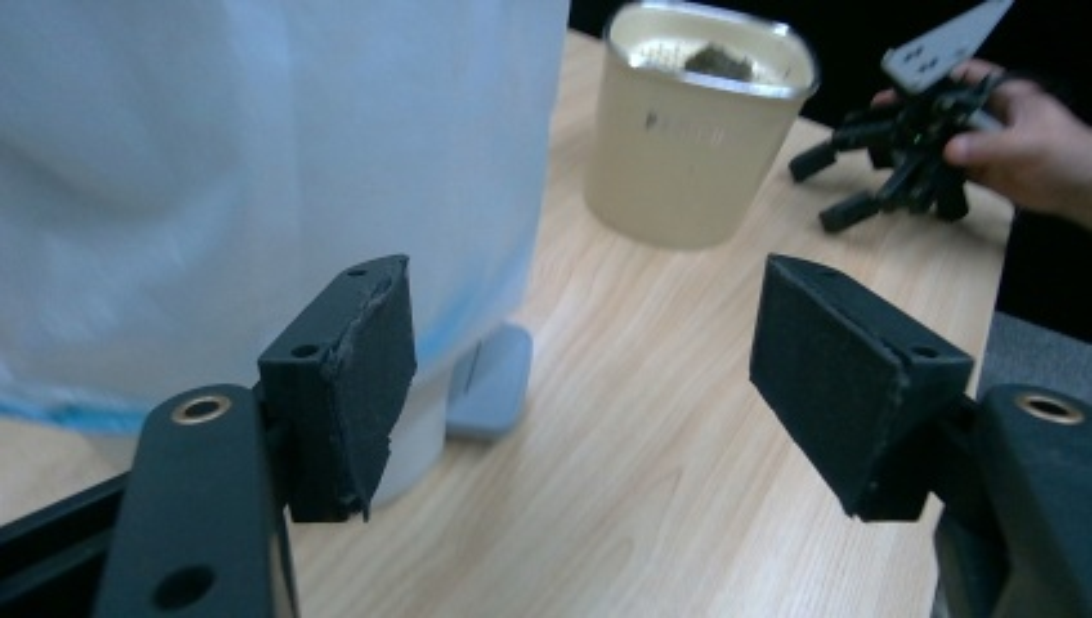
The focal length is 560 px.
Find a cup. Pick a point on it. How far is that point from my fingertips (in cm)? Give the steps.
Where the fingertips would meet: pixel (596, 319), depth ≈ 11.2 cm
Cup: pixel (714, 114), depth ≈ 34.4 cm
Forward = object depth - fingertip depth = 34.4 - 11.2 = 23.2 cm
Right of the fingertips ≈ 9.4 cm
Down from the fingertips ≈ -12.2 cm
Distance = √(forward² + right² + down²) = √(23.2² + 9.4² + (-12.2)²) = 27.8 cm
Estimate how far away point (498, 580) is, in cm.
24.8
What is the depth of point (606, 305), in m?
0.376
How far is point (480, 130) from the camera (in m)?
0.158
